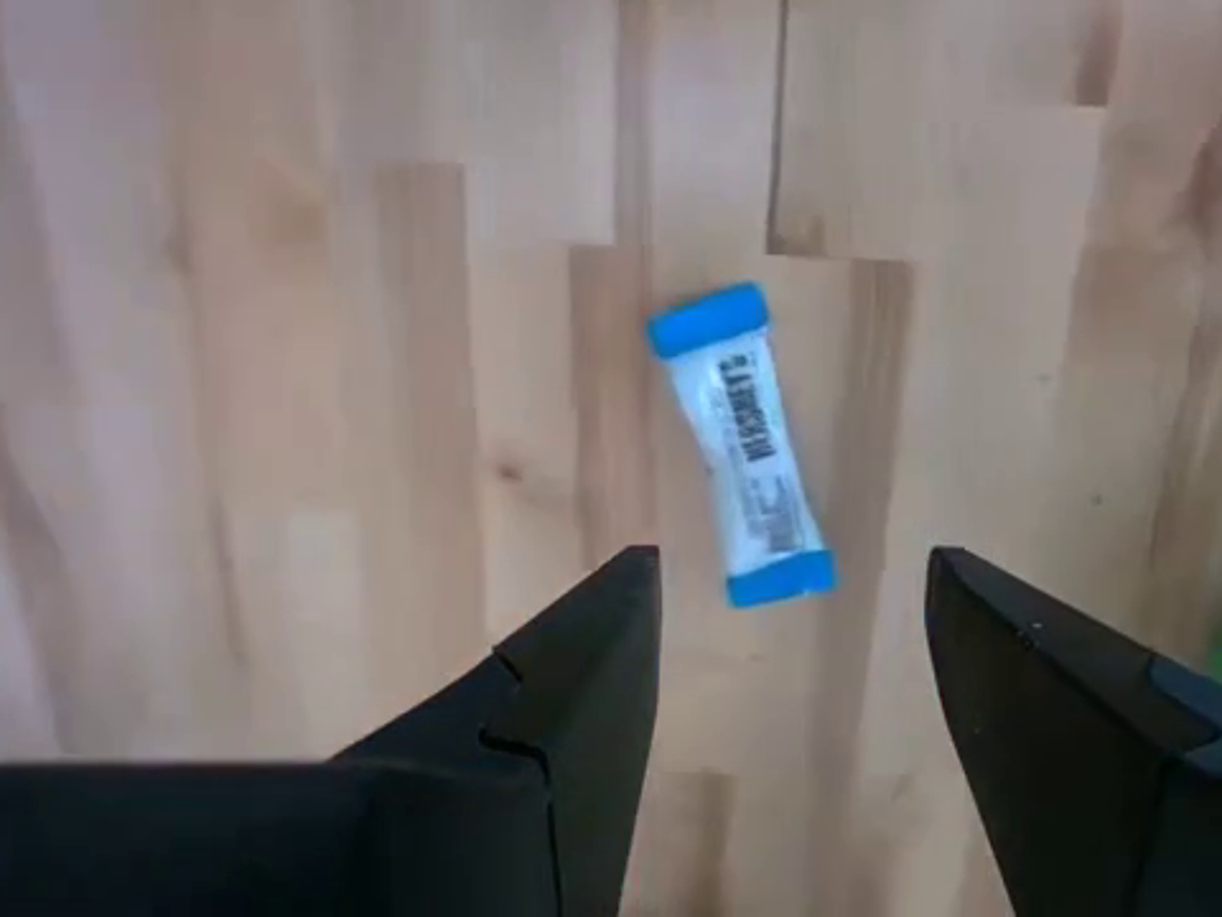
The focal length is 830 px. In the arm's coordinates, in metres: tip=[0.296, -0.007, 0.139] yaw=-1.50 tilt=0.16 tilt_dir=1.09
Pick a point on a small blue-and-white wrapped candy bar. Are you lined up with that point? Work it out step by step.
Small blue-and-white wrapped candy bar: at (742, 447)
Spot straight below the gripper: (838, 387)
Offset right in the image ≈ -0.027 m
Offset up in the image ≈ -0.015 m
Image right, in the arm's axes = (cos(yaw), sin(yaw)) = (cos(-1.50), sin(-1.50)) = (0.071, -0.997)
Image up, in the arm's axes = (-sin(yaw), cos(yaw)) = (0.997, 0.071)
Move = offset right × image right + offset up × image up = -0.027 × (0.071, -0.997) + (-0.015) × (0.997, 0.071) = (-0.017, 0.026) m
Target = tip + move = (0.296, -0.007) + (-0.017, 0.026) = (0.279, 0.019) m
Distance to move = √((-0.017)² + 0.026²) = 0.031 m
Lined up (within 0.02 m)? 0.031 ≥ 0.02, so no
